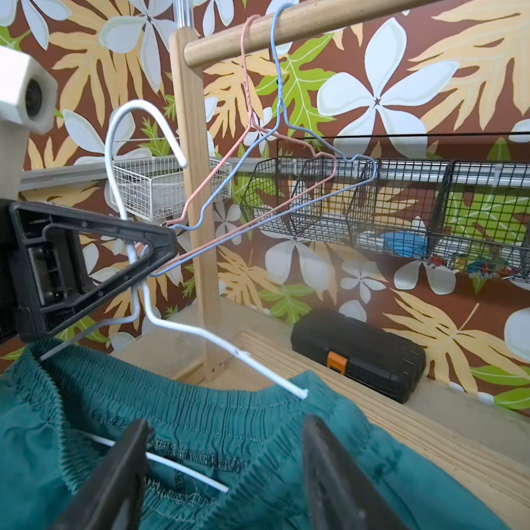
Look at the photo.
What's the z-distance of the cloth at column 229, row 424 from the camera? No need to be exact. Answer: around 210 mm
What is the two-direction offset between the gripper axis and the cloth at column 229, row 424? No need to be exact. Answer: 3 mm to the right, 100 mm down
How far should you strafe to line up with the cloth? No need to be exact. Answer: 3 mm to the right
